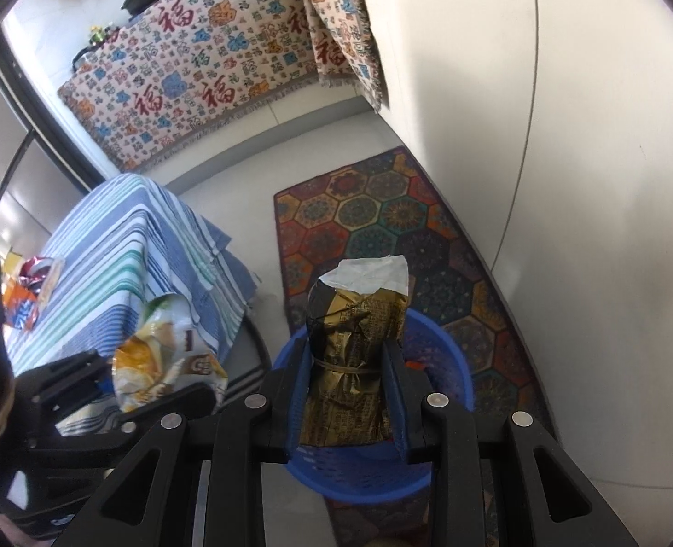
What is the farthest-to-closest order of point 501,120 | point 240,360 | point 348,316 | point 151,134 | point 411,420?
point 151,134, point 240,360, point 501,120, point 348,316, point 411,420

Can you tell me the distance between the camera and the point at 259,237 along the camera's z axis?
818mm

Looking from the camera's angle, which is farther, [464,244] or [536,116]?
[464,244]

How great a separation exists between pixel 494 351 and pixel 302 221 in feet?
1.977

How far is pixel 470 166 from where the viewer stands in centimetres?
40.2

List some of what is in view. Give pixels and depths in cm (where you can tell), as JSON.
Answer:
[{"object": "white wall", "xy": [553, 131], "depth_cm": 18.4}, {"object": "blue striped cloth", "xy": [116, 255], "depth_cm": 23.6}, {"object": "hexagon-patterned rug", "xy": [392, 218], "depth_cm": 71.6}, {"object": "snack bag", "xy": [162, 357]}, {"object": "patterned throw", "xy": [199, 80], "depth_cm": 70.4}]

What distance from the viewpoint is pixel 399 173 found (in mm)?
792

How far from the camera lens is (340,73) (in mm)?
761

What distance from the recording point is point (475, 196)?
1.412ft

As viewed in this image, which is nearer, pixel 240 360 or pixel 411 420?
pixel 411 420

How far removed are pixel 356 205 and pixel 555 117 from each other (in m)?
0.620

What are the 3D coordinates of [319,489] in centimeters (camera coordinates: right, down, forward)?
(-2.0, 23.7, 24.5)

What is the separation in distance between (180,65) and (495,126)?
0.934m

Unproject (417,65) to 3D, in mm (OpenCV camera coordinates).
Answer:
(143, -374, 393)

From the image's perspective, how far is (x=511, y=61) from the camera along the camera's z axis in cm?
18.5

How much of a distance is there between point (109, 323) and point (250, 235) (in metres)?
0.670

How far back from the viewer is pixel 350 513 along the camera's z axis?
0.410m

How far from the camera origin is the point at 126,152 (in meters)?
0.806
